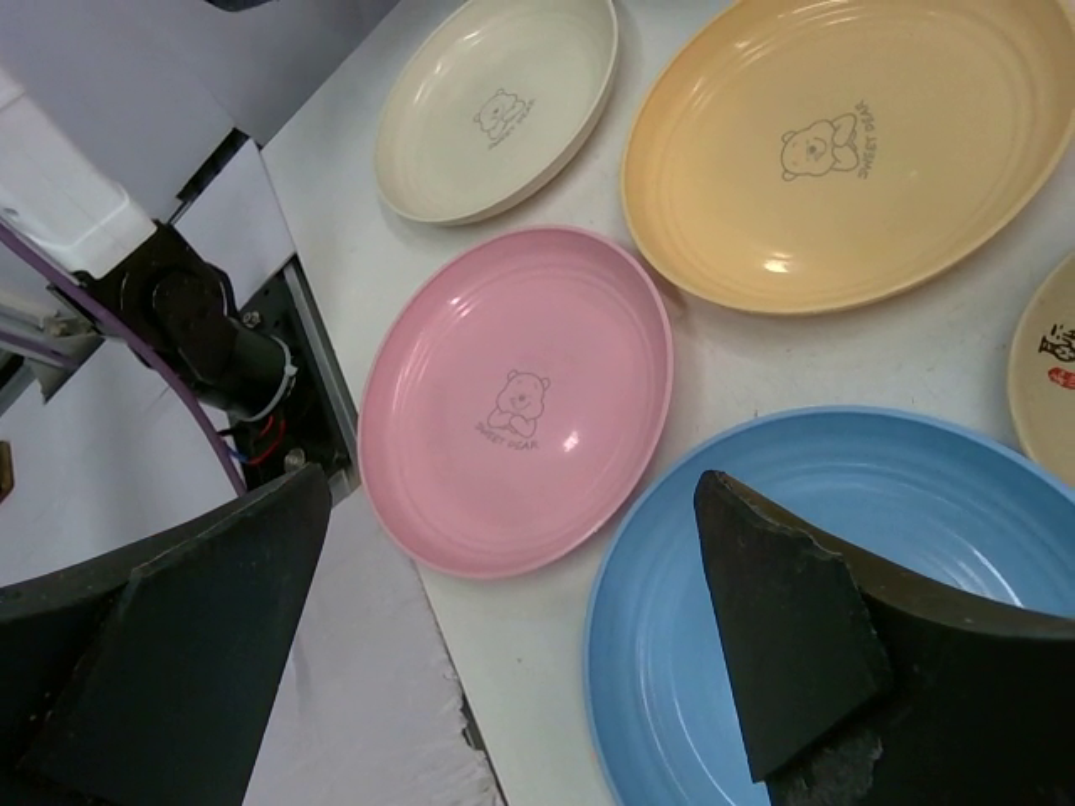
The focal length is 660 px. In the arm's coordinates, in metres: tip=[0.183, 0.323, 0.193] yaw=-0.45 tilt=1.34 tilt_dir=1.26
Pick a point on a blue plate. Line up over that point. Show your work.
Blue plate: pixel (912, 487)
Spot straight below the gripper: (723, 591)
Error right in the image ≈ 0.081 m
Error up in the image ≈ 0.033 m
Image right, in the arm's axes = (cos(yaw), sin(yaw)) = (cos(-0.45), sin(-0.45)) = (0.900, -0.435)
Image up, in the arm's axes = (-sin(yaw), cos(yaw)) = (0.435, 0.900)
Move = error right × image right + error up × image up = 0.081 × (0.900, -0.435) + 0.033 × (0.435, 0.900) = (0.087, -0.006) m
New position = tip + move = (0.183, 0.323) + (0.087, -0.006) = (0.270, 0.317) m
Length of the move = √(0.087² + (-0.006)²) = 0.087 m
Lined up before moving (within 0.02 m)? 0.087 ≥ 0.02, so no
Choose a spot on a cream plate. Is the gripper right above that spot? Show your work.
Cream plate: pixel (494, 104)
Spot straight below the gripper: (723, 591)
Error right in the image ≈ -0.122 m
Error up in the image ≈ 0.345 m
Image right, in the arm's axes = (cos(yaw), sin(yaw)) = (cos(-0.45), sin(-0.45)) = (0.900, -0.435)
Image up, in the arm's axes = (-sin(yaw), cos(yaw)) = (0.435, 0.900)
Move = error right × image right + error up × image up = -0.122 × (0.900, -0.435) + 0.345 × (0.435, 0.900) = (0.040, 0.364) m
New position = tip + move = (0.183, 0.323) + (0.040, 0.364) = (0.223, 0.687) m
Length of the move = √(0.040² + 0.364²) = 0.366 m
Lined up (within 0.02 m)? 0.366 ≥ 0.02, so no
